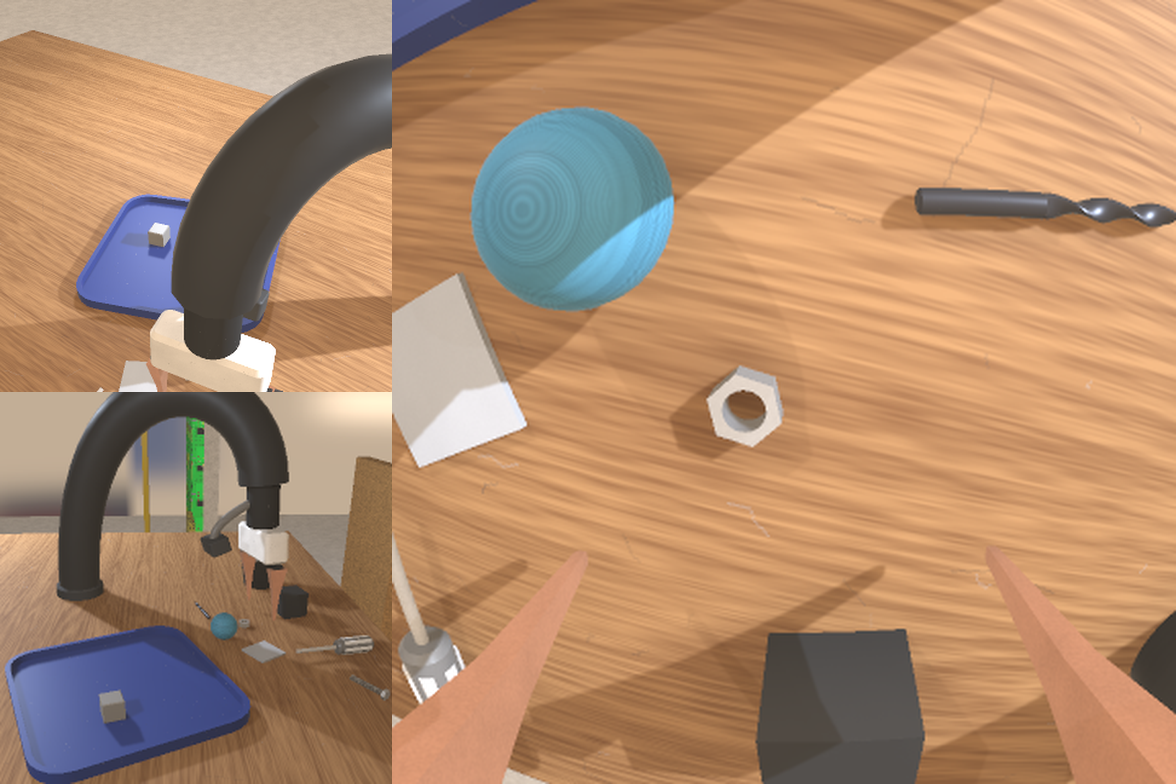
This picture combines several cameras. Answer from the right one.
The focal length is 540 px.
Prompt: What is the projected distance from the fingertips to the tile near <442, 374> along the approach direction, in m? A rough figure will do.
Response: Something like 0.02 m.

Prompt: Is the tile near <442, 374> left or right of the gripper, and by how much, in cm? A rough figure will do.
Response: Just about 10 cm to the left.

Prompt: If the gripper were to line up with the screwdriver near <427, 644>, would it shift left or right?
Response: My answer: left.

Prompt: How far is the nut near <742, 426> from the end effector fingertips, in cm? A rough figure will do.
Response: About 3 cm from the nut near <742, 426>.

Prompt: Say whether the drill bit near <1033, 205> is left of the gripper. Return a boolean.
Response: false

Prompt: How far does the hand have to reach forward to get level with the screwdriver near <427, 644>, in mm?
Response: 16 mm forward.

